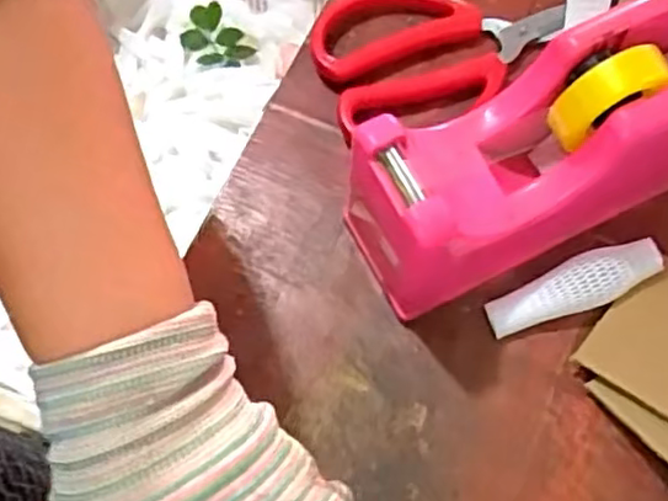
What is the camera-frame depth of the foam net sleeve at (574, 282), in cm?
39.8
